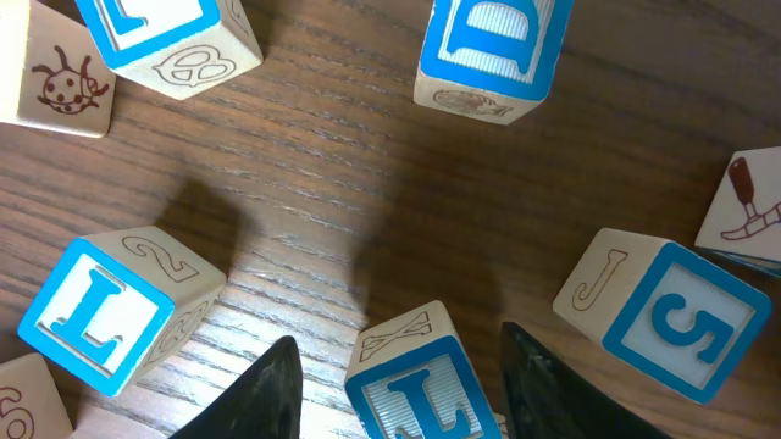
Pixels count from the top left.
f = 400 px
Which side of the white block at pixel (741,226), right or left in the image, would need padding to protect it from a sideways knock against the pale yellow-faced cube at pixel (57,79)?

left

To push the pale yellow-faced cube at pixel (57,79) off the nearer of the photo's left and right edges, which side of it do I poke, left or right?

right

Would the white block at pixel (741,226) sit on the left once the photo is rotated through 180 degrees?

yes

